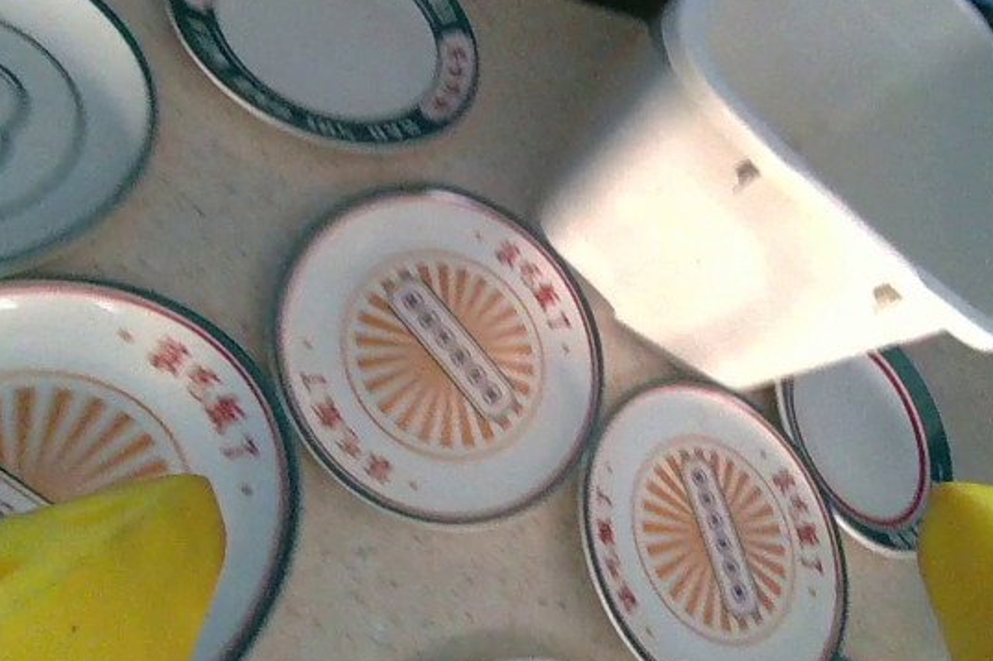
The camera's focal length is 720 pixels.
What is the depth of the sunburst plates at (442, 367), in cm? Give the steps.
True span ~ 17.3 cm
Opposite edges: (350, 205), (523, 508)
Span in pixels = sqrt((523 - 350)**2 + (508 - 205)**2) = 349 px
Distance = focal length * true span / span in pixels = 720 * 17.3 / 349 = 35.7 cm
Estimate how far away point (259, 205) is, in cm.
35.7
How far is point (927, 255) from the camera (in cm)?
41.4
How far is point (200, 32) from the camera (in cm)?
36.9
